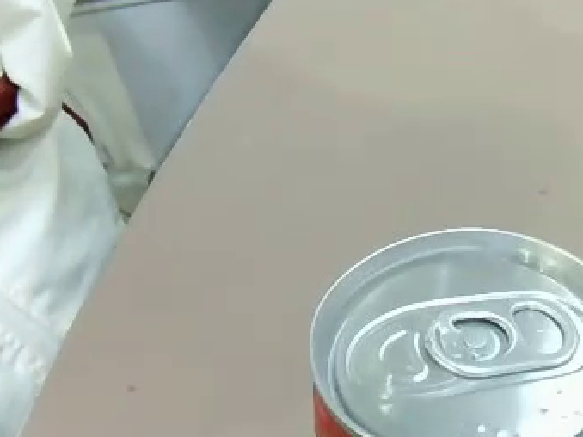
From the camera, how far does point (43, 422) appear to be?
240 mm

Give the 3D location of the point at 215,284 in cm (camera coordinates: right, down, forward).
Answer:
(-3.4, 2.9, 27.7)

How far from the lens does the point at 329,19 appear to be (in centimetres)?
44.8

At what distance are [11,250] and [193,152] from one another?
0.116 metres

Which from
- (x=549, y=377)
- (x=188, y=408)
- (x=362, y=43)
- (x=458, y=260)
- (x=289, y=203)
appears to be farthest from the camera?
(x=362, y=43)

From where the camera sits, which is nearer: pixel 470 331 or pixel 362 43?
pixel 470 331

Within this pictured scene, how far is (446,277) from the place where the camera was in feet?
0.334

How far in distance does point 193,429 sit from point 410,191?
15.1 centimetres

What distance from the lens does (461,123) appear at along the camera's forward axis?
0.330m

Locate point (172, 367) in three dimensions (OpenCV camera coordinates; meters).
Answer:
(-0.049, 0.060, 0.248)

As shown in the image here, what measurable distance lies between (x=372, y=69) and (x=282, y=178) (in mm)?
112

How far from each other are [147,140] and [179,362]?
173.0cm

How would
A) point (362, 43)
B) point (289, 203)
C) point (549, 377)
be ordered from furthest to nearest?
1. point (362, 43)
2. point (289, 203)
3. point (549, 377)

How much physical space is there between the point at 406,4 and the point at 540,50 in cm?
11.8

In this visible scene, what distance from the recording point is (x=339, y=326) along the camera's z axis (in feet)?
0.325

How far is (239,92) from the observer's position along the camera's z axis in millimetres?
394

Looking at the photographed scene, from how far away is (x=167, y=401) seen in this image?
23.7cm

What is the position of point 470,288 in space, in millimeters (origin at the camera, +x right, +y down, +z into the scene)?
(29, 11, 99)

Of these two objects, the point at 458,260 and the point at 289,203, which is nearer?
the point at 458,260

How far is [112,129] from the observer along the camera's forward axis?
1.829 metres

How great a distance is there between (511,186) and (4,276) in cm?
25.9

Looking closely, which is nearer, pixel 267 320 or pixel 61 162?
pixel 267 320

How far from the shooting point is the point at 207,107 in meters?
0.388
